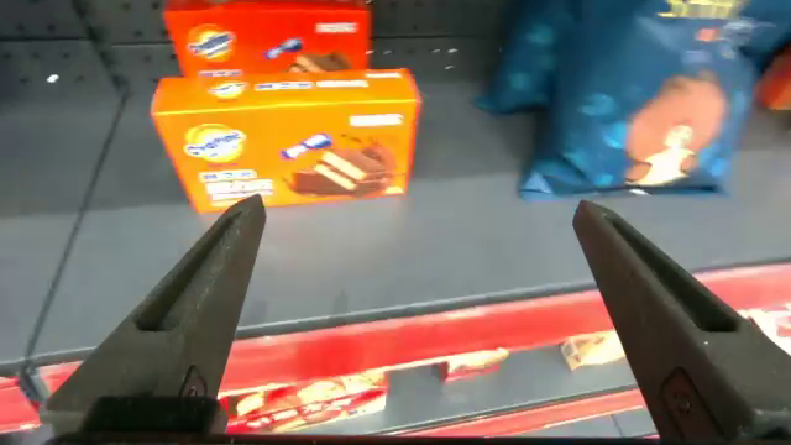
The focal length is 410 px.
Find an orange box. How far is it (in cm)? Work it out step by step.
Pixel: (298, 137)
Endpoints: (166, 146), (414, 135)
Span in the image = √((414 - 166)² + (146 - 135)²) = 248 px
Physical span ≈ 17.3 cm
Depth = focal length · physical span / span in the image = 410 · 17.3 / 248 = 28.6 cm
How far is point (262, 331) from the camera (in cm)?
26.9
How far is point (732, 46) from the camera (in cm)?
29.4
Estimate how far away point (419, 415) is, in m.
0.622
